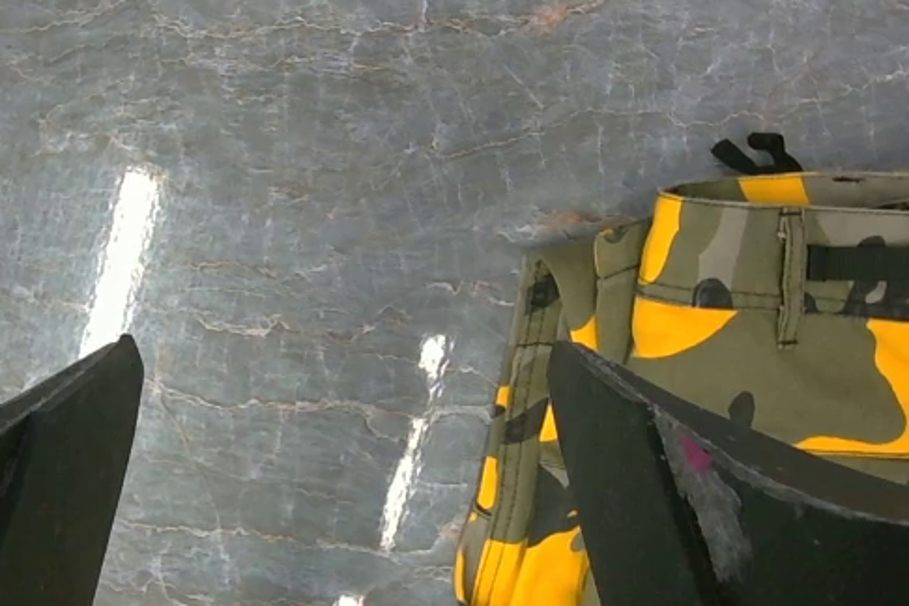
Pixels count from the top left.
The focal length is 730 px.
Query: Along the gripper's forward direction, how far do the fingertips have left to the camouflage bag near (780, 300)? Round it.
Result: 10 centimeters
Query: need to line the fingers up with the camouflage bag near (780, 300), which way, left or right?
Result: right
